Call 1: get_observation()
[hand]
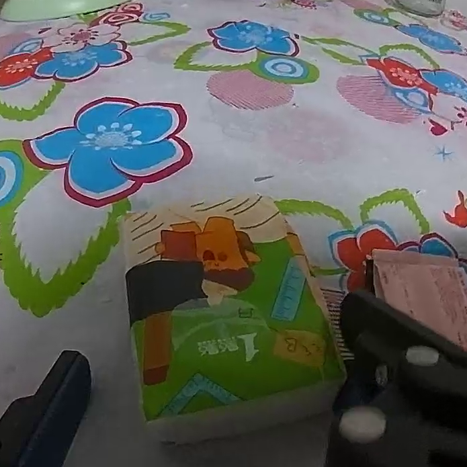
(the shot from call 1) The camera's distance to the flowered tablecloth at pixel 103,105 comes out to 0.228m.
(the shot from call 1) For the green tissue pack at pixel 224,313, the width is 0.056m.
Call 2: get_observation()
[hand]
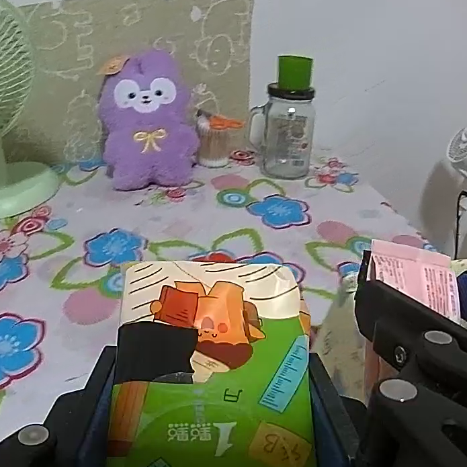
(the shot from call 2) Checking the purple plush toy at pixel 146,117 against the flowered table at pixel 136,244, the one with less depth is the flowered table.
